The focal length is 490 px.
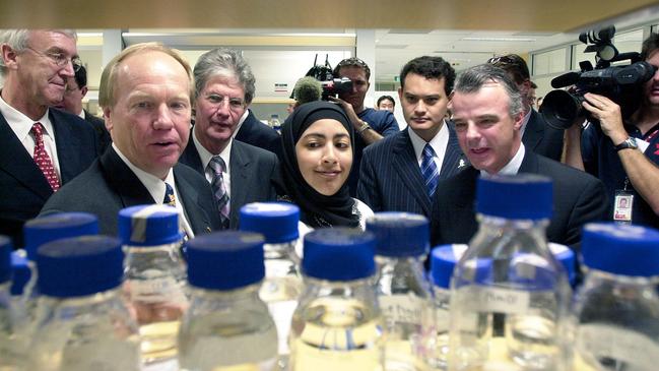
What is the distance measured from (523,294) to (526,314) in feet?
0.08

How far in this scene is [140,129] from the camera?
4.06 feet

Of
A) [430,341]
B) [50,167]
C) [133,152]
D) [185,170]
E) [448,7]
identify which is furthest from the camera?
[50,167]

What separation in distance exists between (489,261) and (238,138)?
254 cm

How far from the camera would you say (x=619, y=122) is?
1989 mm

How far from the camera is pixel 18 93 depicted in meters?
1.97

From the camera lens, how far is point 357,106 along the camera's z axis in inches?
133

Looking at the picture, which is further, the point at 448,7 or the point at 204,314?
the point at 448,7

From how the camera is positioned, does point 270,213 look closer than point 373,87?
Yes

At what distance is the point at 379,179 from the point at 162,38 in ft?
14.7

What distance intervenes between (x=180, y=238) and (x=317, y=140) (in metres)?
1.21

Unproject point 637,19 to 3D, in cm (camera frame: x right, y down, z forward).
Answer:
(47, -25, 75)

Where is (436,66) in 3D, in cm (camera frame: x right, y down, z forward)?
(56, -62, 258)

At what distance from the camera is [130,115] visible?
1.25 meters

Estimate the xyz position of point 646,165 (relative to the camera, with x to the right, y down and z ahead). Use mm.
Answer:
(1217, -78, 1886)

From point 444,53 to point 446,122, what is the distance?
10.9m

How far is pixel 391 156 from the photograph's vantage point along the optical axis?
7.90ft

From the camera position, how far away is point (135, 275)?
0.62 metres

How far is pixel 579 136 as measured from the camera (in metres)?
2.19

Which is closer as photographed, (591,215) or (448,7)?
(448,7)

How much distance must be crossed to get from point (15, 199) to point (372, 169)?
149 cm

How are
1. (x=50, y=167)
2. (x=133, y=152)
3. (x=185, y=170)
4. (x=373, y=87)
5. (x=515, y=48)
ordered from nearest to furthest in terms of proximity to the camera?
(x=133, y=152), (x=185, y=170), (x=50, y=167), (x=373, y=87), (x=515, y=48)

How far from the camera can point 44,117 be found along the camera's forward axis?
2.04 meters
